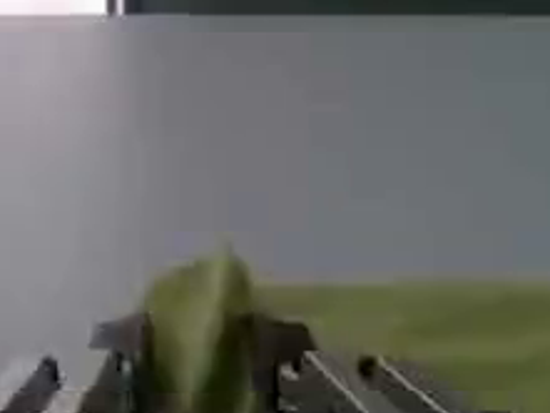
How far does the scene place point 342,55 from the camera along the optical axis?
1.368ft

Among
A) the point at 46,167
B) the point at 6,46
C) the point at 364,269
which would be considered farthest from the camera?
the point at 6,46

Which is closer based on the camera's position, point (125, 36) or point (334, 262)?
point (334, 262)

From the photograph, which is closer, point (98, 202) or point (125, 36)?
point (98, 202)

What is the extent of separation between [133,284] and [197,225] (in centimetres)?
3.9

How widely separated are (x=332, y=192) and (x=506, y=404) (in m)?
0.105

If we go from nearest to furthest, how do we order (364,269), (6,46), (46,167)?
(364,269), (46,167), (6,46)

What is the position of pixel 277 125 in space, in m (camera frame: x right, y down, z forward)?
(0.000, -0.034, 0.345)

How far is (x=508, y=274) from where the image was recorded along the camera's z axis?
27.4 centimetres

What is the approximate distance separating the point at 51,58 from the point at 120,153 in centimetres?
9.8

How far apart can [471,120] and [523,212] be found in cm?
7.1

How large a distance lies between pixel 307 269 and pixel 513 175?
108 millimetres

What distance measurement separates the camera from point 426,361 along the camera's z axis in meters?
0.235

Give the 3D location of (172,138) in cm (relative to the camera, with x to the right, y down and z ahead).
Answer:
(-4.2, -2.8, 32.7)

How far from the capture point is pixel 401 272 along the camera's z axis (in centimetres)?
26.9

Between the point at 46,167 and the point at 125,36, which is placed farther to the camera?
the point at 125,36

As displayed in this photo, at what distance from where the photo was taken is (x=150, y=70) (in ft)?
1.244

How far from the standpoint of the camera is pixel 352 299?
9.94 inches

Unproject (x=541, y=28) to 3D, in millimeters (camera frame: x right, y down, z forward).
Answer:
(145, -99, 473)

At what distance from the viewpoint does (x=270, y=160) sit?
320 millimetres

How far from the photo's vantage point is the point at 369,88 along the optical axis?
384mm

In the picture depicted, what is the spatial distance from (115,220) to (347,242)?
77mm

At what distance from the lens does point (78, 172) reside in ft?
0.979
